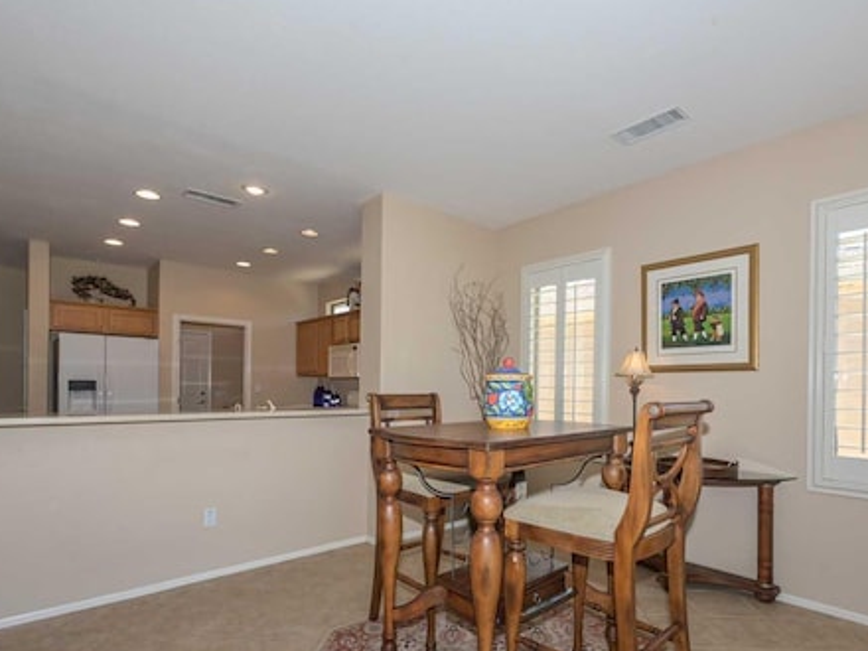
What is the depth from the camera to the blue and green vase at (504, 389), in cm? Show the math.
Edge pixels: (507, 357), (507, 431)
True size parallel to the image plane ≈ 28.9 cm
Apparent size = 431 - 357 = 74 px
Focal length ≈ 510 px
Depth = focal length * true size / apparent size = 510 * 28.9 / 74 = 199.2 cm
